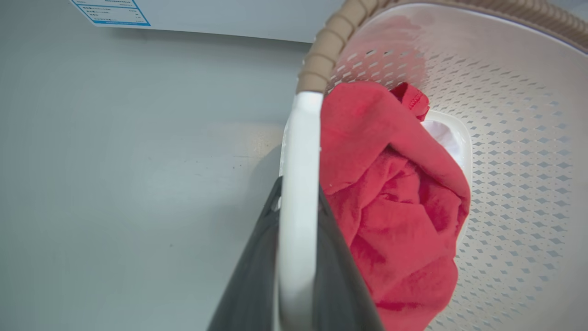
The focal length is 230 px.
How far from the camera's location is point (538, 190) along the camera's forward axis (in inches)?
8.58

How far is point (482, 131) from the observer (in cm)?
25.2

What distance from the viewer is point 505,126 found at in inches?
9.14

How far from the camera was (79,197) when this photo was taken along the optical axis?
0.754 ft

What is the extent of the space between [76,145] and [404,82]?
0.33 metres

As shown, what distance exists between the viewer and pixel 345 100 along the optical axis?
13.3cm

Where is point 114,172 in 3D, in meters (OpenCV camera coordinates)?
(-0.197, -0.002, 0.240)

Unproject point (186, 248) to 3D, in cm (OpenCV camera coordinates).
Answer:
(-12.3, 8.4, 25.4)

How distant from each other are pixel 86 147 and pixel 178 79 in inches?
4.91

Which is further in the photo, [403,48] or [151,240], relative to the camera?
[151,240]

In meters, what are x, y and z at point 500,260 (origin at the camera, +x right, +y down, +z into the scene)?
(0.226, 0.094, 0.236)

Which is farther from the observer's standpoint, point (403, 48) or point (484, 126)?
point (484, 126)

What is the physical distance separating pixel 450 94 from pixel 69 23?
41.6cm

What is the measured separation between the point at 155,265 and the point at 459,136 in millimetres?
386

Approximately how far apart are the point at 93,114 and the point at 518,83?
1.388ft

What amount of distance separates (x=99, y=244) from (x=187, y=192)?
0.10m

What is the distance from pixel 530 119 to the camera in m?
0.21

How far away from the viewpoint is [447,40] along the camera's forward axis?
0.472ft

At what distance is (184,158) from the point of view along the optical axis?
0.26 m

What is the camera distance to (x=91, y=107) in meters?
0.24
